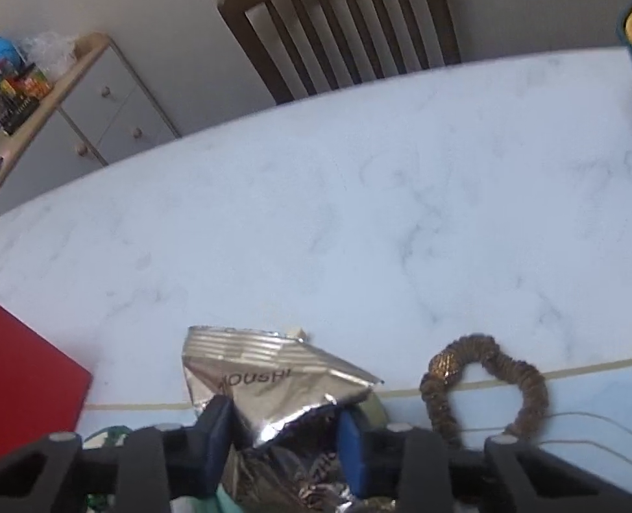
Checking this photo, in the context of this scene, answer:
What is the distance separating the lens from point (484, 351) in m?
0.22

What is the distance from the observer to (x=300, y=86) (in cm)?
106.7

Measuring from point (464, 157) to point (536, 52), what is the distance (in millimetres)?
903

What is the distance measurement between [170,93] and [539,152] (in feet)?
3.54

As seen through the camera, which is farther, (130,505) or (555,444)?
(555,444)

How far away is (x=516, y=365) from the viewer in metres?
0.20

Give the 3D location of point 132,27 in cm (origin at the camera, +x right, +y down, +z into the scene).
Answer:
(-43.5, -56.6, 102.1)

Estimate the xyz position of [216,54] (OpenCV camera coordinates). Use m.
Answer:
(-0.234, -0.493, 1.084)

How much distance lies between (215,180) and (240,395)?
310 millimetres

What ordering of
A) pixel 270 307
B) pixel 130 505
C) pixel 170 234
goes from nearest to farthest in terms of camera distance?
1. pixel 130 505
2. pixel 270 307
3. pixel 170 234

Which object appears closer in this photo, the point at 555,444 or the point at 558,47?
the point at 555,444

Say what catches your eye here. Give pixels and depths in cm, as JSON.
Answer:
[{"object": "foil snack bag", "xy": [291, 422], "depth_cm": 12.3}]

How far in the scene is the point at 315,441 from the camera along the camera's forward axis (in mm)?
126

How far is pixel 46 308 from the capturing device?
0.41m

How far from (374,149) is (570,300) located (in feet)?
0.63

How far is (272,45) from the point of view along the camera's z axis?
0.99 metres

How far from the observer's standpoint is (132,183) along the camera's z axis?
0.49 meters

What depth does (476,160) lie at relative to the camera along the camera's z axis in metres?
0.31
